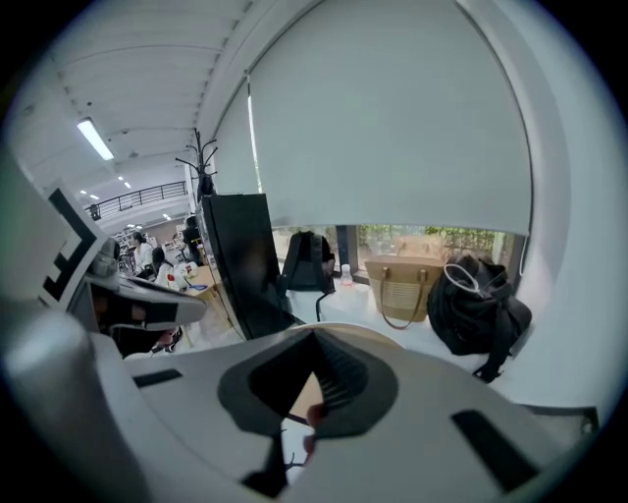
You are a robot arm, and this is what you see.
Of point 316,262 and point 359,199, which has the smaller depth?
point 359,199
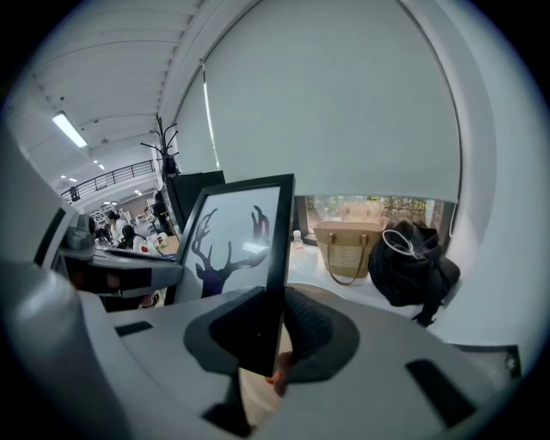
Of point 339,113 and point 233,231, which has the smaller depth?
point 233,231
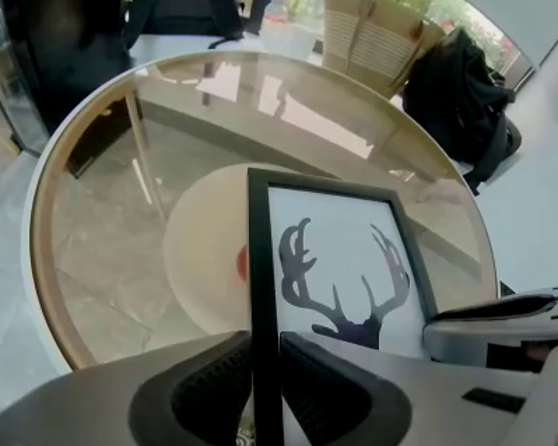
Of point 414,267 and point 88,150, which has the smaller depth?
point 414,267
